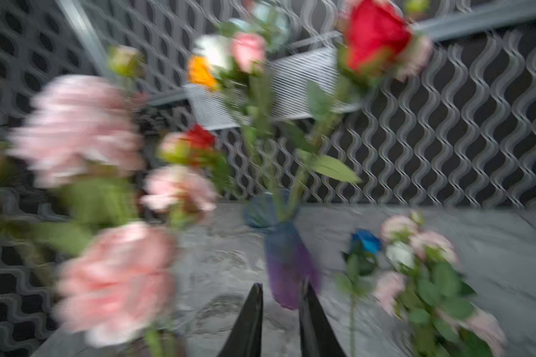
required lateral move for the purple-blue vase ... right
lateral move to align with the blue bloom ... 180 mm right
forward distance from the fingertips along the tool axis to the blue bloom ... 303 mm
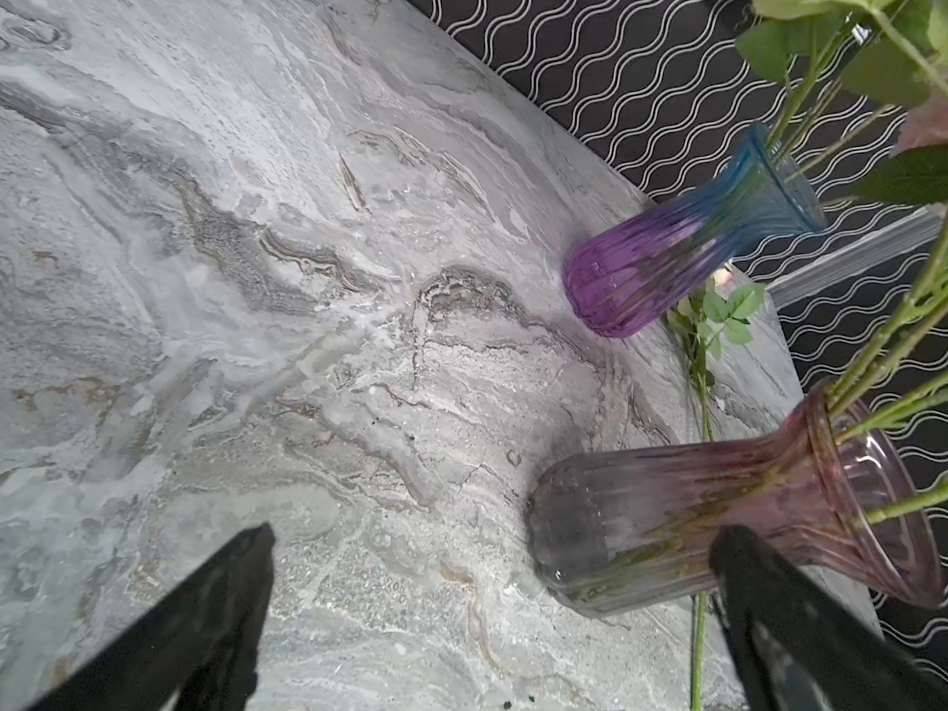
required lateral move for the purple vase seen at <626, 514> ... right
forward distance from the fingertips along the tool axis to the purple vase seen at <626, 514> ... 138 mm
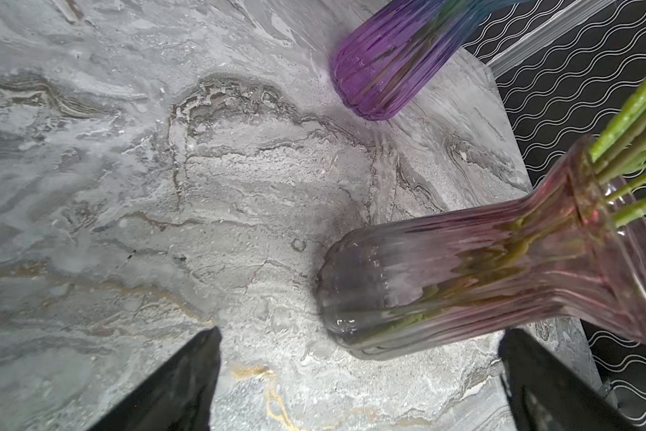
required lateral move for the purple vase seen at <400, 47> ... right
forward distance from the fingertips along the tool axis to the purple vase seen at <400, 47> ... 289 mm
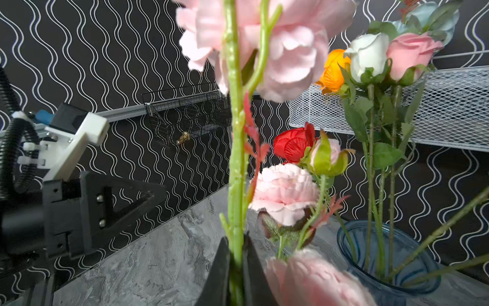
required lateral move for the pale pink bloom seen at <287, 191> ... right
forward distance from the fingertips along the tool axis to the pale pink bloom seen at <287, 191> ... 59 mm
